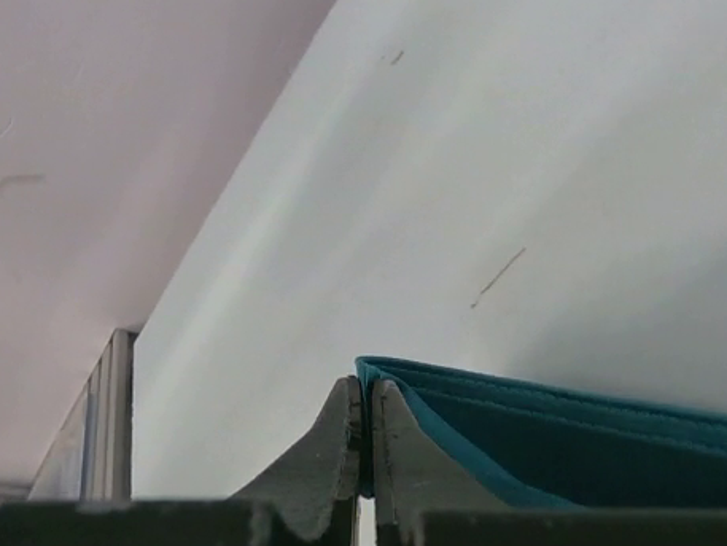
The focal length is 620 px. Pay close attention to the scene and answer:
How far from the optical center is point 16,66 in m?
0.397

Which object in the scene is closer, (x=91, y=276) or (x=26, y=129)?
(x=26, y=129)

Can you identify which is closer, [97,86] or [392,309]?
[392,309]

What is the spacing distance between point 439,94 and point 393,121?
0.102ft

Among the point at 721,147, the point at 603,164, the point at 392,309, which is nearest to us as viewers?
the point at 721,147

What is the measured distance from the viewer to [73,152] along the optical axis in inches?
17.43

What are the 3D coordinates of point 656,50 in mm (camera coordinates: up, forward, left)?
(64, 180, -84)

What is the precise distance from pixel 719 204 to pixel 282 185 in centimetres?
26.4

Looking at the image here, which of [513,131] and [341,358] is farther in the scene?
[341,358]

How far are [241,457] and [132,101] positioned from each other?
0.255 m

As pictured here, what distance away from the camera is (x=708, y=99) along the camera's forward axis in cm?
16.2

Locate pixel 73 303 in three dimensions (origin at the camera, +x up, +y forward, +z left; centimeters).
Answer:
(-2.6, 53.7, 24.8)

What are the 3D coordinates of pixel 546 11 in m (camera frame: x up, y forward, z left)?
(0.092, 0.225, -0.064)

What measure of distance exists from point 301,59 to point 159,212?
0.162 meters

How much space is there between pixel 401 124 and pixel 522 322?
128 mm

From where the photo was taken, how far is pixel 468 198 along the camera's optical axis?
229mm

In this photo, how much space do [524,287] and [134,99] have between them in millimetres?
332

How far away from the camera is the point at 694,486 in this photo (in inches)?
5.01

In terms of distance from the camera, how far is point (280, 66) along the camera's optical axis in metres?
0.434

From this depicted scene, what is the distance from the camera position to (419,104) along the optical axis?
275 mm

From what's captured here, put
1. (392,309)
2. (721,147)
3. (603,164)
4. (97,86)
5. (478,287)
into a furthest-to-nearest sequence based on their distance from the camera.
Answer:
(97,86) > (392,309) > (478,287) > (603,164) > (721,147)

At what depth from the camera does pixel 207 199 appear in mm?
492

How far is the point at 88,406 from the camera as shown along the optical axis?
58.2cm
